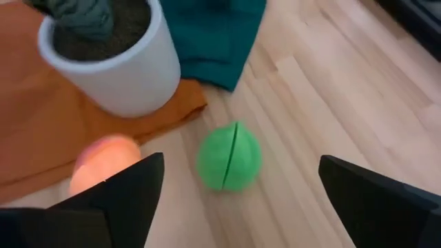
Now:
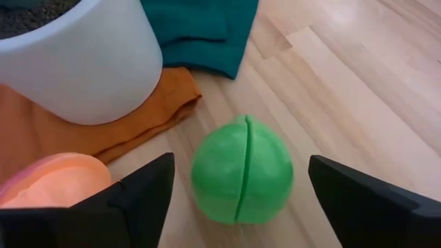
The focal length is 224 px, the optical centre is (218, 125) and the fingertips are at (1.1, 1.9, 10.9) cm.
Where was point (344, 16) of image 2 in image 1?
[320, 49]
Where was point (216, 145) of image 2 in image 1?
[215, 139]
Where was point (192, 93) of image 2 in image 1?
[200, 101]
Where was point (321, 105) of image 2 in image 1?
[292, 117]
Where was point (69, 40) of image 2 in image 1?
[128, 66]
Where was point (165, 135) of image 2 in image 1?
[179, 130]
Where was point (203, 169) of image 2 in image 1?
[204, 155]
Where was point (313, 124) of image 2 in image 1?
[284, 130]
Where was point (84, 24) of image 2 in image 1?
[138, 58]
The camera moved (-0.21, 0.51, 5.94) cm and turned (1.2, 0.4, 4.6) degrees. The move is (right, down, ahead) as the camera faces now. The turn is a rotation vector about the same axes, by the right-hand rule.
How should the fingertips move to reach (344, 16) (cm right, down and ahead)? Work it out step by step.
In image 1: (320, 49)
Lens distortion: small
Without the rotation = (320, 49) rotated by (-1.2, -0.4, -4.6) degrees = (311, 47)
Shift in x = 311 − 344 = -33 px
Pixels from centre = 311 − 218 = 93 px
Depth = (focal length × move right − pixels from centre × move ahead) / shift = (224 × (-0.21) − 93 × 5.94) / (-33) = (-47.04 − 552.42) / (-33) = -599.46 / (-33) = 18.2 cm
Right of the camera ≈ 10.4 cm
Down from the camera ≈ -9.0 cm
Offset = (right, down, depth) − fingertips = (10.4, -9.0, 18.2) − (1.1, 1.9, 10.9) = (9.3, -10.9, 7.3) cm
Between the fingers? no
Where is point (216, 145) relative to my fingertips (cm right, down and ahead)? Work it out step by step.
In image 1: (215, 139)
Lens distortion: small
Without the rotation = (215, 139) rotated by (-1.2, -0.4, -4.6) degrees = (215, 144)
Shift in x = 215 − 216 = -1 px, too small to triangulate
Depth by eye ≈ 9.8 cm
Right of the camera = (x − centre x) × depth / focal length = (216 − 218) × 9.8 / 224 = -0.1 cm
Down from the camera = (y − centre y) × depth / focal length = (145 − 125) × 9.8 / 224 = 0.9 cm
Offset = (right, down, depth) − fingertips = (-0.1, 0.9, 9.8) − (1.1, 1.9, 10.9) = (-1.2, -1.0, -1.1) cm
Between the fingers? maybe
